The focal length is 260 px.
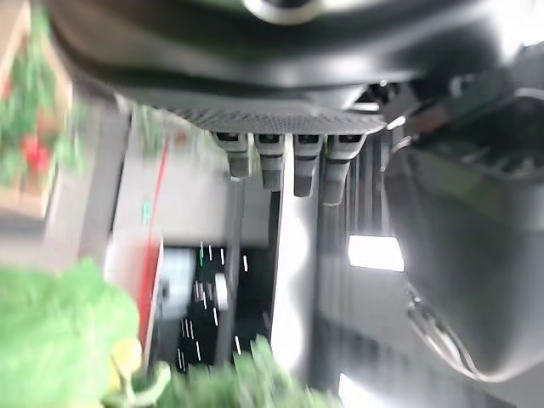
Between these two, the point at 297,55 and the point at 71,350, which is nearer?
the point at 297,55

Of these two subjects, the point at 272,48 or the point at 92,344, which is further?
the point at 92,344

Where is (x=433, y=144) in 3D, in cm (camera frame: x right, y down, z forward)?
(3.6, -1.6, 6.2)

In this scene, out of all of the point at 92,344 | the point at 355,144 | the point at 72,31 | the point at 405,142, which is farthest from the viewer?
the point at 92,344

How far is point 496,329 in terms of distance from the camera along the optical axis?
2.65 inches

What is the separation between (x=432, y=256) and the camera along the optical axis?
0.245 ft

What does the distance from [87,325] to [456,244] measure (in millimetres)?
234

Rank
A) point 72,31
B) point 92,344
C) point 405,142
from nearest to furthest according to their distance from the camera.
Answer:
point 72,31
point 405,142
point 92,344

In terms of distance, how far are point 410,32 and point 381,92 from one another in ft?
0.05

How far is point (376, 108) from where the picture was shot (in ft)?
0.21

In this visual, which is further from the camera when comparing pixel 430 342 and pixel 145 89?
pixel 430 342

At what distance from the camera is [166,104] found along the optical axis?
62mm

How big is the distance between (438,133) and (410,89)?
0.01 meters

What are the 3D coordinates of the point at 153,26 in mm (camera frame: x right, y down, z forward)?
(-23, -32, 45)

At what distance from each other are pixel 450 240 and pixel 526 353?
0.04 meters

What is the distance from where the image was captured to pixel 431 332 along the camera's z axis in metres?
0.09

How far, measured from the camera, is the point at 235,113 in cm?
6.7

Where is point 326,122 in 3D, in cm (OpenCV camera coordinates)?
(1.2, -2.6, 7.4)

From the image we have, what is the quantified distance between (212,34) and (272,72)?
12 mm

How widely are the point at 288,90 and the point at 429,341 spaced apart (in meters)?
0.10

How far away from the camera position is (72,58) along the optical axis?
0.05 metres

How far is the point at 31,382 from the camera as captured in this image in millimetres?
145

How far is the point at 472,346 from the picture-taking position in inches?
2.92
